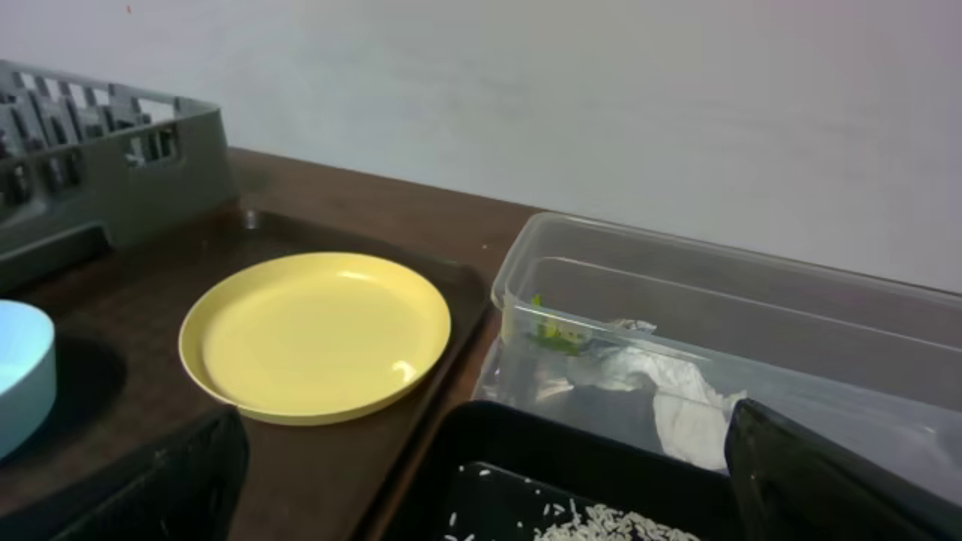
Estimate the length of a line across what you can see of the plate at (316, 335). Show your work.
Actual size ≈ 18.2 cm
Edges: (179, 338), (447, 338)
Apparent size = 447 - 179 = 268 px
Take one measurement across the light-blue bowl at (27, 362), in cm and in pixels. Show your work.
Actual size ≈ 7.2 cm
Edges: (28, 305), (28, 436)
Apparent size = 436 - 305 = 131 px
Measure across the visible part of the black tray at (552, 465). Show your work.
Actual size ≈ 14.6 cm
Edges: (418, 471), (705, 471)
Apparent size = 705 - 418 = 287 px
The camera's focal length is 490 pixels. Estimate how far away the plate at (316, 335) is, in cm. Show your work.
Distance from the camera = focal length * actual size / apparent size = 490 * 18.2 / 268 = 33.3 cm
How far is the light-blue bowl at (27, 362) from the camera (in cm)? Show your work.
Distance from the camera = focal length * actual size / apparent size = 490 * 7.2 / 131 = 26.9 cm
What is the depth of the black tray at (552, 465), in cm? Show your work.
Distance from the camera = focal length * actual size / apparent size = 490 * 14.6 / 287 = 24.9 cm
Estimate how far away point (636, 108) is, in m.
0.53
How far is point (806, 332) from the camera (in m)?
0.34
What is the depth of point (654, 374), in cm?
27.4
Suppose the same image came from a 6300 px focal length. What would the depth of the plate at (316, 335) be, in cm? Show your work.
Distance from the camera = focal length * actual size / apparent size = 6300 * 18.2 / 268 = 427.8 cm
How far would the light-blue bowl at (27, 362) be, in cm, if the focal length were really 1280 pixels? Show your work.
Distance from the camera = focal length * actual size / apparent size = 1280 * 7.2 / 131 = 70.4 cm
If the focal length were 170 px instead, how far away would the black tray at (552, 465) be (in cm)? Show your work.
Distance from the camera = focal length * actual size / apparent size = 170 * 14.6 / 287 = 8.6 cm
